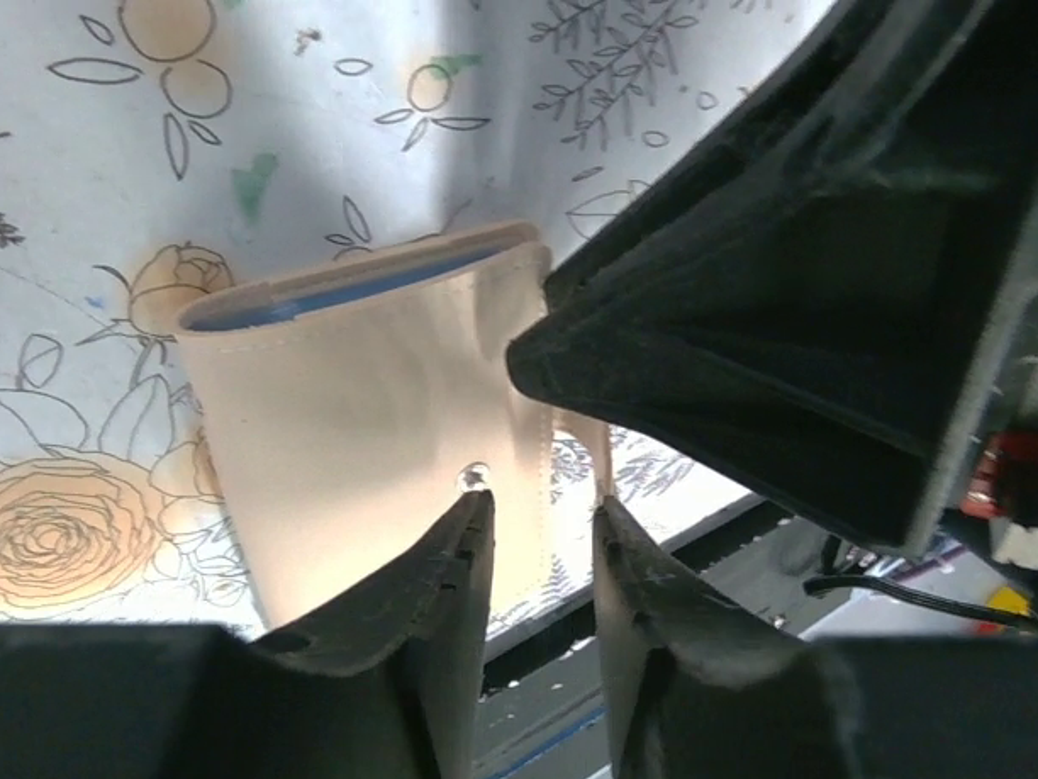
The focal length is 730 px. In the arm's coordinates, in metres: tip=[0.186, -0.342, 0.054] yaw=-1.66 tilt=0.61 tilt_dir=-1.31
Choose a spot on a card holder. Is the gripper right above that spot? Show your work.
Card holder: pixel (368, 414)
Spot straight below the gripper: (476, 435)
Offset right in the picture ≈ -0.024 m
Offset up in the picture ≈ 0.016 m
Picture right, in the arm's axes = (cos(yaw), sin(yaw)) = (cos(-1.66), sin(-1.66)) = (-0.089, -0.996)
Picture up, in the arm's axes = (-sin(yaw), cos(yaw)) = (0.996, -0.089)
Move = offset right × picture right + offset up × picture up = -0.024 × (-0.089, -0.996) + 0.016 × (0.996, -0.089) = (0.018, 0.022) m
Target = tip + move = (0.186, -0.342) + (0.018, 0.022) = (0.204, -0.320) m
Length of the move = √(0.018² + 0.022²) = 0.028 m
Lined up (within 0.02 m)? 0.028 ≥ 0.02, so no
